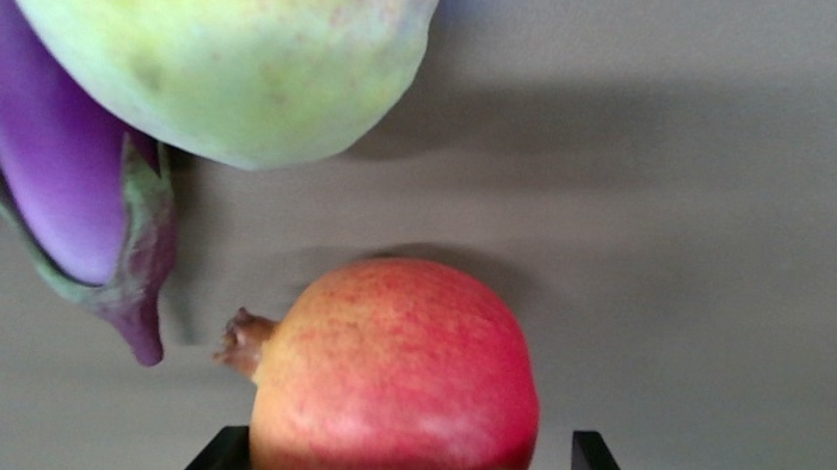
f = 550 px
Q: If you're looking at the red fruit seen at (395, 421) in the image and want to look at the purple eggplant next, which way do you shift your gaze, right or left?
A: Left.
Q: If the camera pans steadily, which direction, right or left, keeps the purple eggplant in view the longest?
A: Left.
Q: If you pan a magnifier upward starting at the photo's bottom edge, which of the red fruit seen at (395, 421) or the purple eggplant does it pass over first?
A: The red fruit.
